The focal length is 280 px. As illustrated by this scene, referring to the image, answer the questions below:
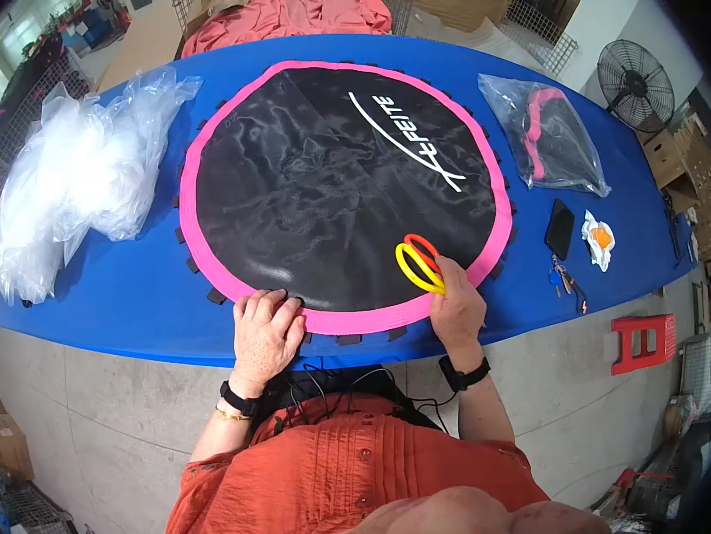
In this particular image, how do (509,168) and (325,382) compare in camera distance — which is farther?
(509,168)

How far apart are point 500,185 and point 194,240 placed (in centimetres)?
64.6

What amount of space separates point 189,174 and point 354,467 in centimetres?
60.4

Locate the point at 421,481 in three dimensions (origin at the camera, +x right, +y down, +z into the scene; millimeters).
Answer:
(68, 201, 196)

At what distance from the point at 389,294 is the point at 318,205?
20.5 cm

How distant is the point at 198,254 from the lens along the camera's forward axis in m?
0.444

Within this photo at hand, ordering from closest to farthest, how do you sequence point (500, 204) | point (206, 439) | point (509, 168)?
point (206, 439), point (500, 204), point (509, 168)

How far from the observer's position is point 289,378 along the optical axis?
1.591ft

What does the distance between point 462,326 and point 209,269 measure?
441mm

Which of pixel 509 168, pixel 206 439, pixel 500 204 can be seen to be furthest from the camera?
pixel 509 168

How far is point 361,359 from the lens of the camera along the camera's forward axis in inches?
20.26

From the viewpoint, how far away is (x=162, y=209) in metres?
0.458

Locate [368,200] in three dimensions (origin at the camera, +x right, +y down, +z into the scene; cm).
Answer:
(2.5, -12.5, 50.6)

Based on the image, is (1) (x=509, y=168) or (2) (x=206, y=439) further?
(1) (x=509, y=168)

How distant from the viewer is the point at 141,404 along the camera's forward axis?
0.918m

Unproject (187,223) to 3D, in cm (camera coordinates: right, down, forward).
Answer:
(-32.4, -8.6, 45.7)

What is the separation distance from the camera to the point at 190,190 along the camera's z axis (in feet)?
1.586

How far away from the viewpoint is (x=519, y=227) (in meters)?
0.526

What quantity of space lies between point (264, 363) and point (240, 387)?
2.23 inches

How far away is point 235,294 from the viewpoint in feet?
1.431

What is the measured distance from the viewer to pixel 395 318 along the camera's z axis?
0.442 metres

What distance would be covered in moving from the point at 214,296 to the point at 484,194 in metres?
0.565

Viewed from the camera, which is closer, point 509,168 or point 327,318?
point 327,318
